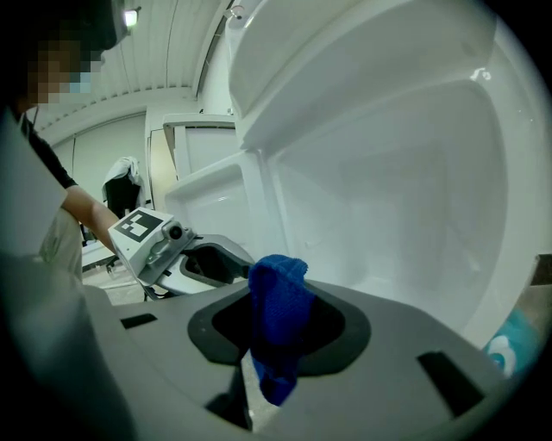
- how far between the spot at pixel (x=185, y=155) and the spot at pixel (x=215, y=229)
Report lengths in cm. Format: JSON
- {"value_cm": 47.2}
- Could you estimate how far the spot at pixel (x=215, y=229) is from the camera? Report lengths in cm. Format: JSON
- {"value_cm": 29.0}
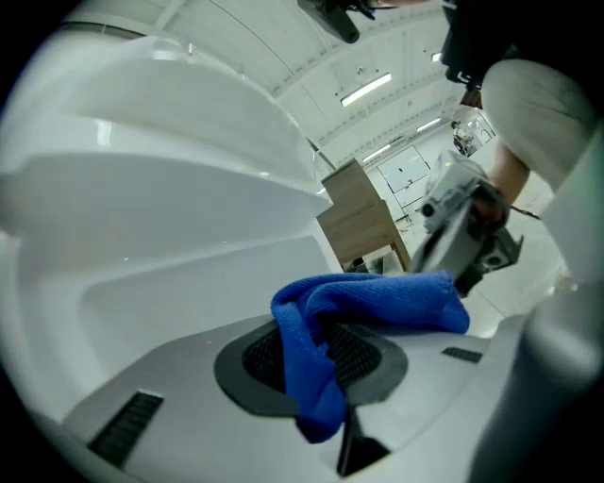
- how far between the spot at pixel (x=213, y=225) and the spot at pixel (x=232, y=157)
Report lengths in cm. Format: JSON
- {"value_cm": 4.4}
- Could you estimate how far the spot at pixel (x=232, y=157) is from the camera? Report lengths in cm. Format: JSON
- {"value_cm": 6.5}
